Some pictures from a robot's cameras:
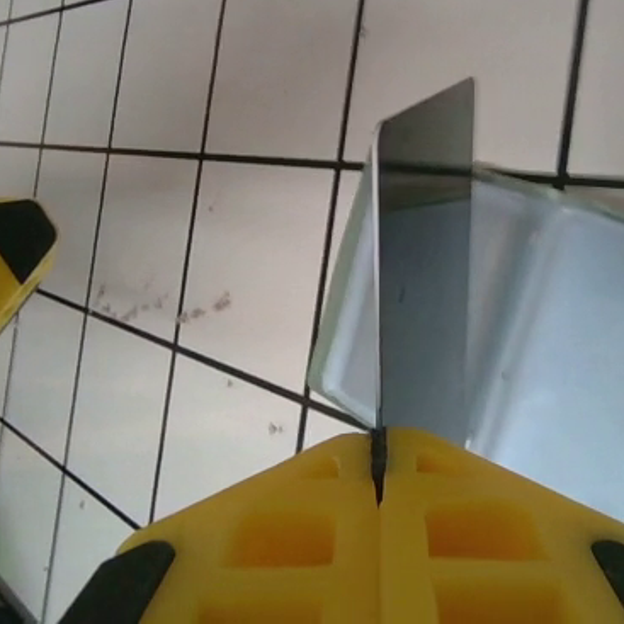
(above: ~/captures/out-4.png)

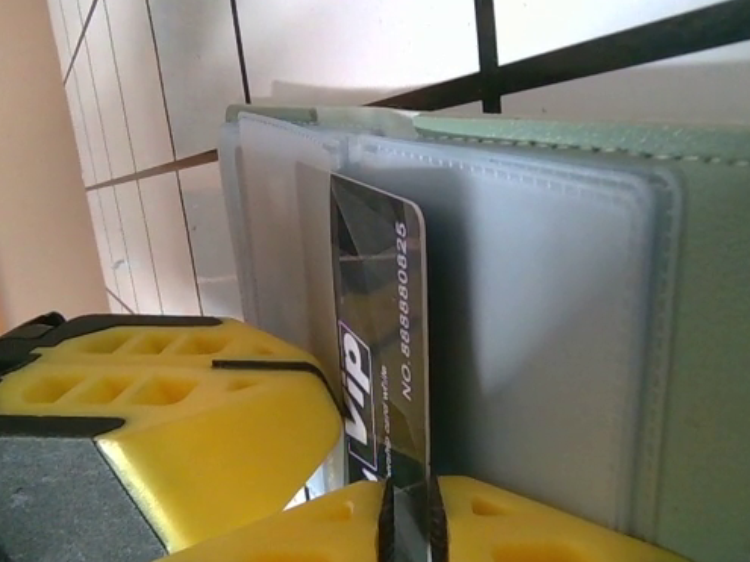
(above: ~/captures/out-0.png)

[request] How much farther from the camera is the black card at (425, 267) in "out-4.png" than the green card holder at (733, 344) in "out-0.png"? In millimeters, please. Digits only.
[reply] 48
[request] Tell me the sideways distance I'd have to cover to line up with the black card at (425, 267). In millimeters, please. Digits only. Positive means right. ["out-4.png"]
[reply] 7
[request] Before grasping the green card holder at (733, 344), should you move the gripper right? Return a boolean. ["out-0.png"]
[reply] true
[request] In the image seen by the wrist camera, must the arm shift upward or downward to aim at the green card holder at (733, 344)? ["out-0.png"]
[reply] up
